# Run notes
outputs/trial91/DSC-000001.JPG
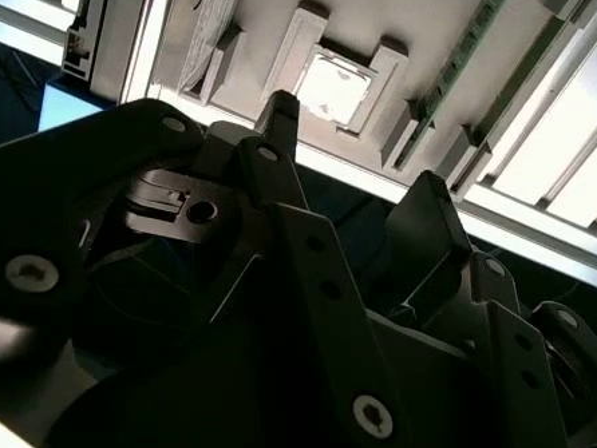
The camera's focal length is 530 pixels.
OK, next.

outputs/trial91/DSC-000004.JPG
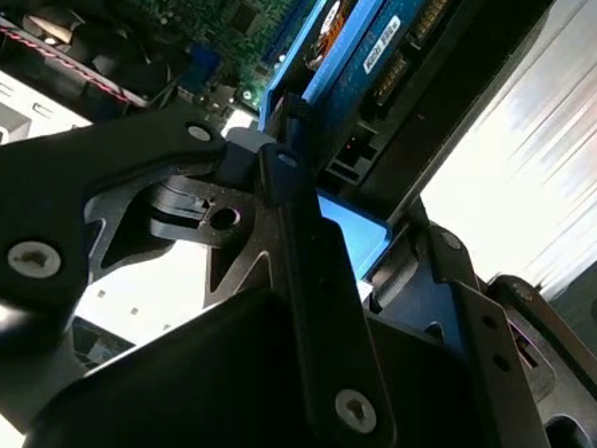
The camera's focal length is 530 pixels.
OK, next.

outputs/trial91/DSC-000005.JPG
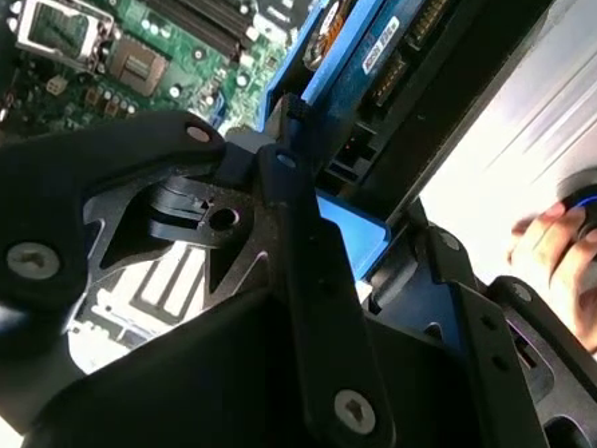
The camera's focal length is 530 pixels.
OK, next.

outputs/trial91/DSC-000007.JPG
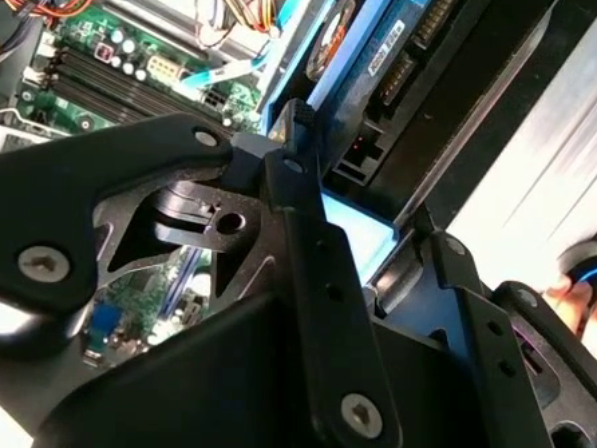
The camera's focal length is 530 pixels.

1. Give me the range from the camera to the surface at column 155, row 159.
About 0.096 meters
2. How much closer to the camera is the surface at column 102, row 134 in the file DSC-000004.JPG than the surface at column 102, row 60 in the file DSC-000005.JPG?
0.333 meters
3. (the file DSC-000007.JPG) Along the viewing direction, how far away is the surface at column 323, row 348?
About 0.072 meters
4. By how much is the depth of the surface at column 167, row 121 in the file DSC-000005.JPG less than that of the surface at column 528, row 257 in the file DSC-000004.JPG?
0.393 meters
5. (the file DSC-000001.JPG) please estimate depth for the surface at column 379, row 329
About 0.089 meters
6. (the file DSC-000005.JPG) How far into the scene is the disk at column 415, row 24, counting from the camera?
About 0.118 meters
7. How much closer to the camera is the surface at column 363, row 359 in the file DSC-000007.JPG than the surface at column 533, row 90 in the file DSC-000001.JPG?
0.211 meters
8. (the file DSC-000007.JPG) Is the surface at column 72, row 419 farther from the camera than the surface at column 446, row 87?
No
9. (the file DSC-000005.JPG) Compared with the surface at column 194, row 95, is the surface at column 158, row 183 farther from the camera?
No
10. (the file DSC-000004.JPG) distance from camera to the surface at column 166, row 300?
About 0.578 meters
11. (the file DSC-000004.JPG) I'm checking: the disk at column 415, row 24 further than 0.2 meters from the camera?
No
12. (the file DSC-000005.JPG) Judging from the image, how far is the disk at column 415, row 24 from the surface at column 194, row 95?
About 0.343 meters
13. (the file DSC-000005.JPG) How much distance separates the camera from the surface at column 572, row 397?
About 0.100 meters
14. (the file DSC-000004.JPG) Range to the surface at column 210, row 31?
About 0.402 meters
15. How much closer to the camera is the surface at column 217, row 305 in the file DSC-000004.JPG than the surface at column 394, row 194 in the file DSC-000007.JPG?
0.057 meters
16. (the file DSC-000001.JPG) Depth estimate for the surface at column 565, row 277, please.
About 1.400 meters
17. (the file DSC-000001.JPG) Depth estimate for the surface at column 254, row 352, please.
About 0.075 meters
